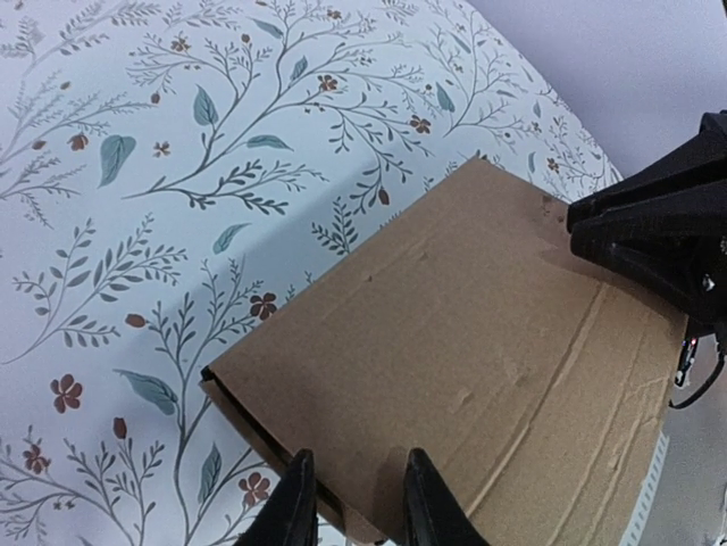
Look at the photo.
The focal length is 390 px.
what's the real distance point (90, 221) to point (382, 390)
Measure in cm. approximately 15.8 cm
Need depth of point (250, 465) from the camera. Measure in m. approximately 0.157 m
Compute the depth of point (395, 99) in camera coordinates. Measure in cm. approximately 27.3 cm
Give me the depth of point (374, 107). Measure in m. approximately 0.260 m
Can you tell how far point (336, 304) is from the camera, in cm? approximately 13.6 cm
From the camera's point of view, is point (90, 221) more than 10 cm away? yes
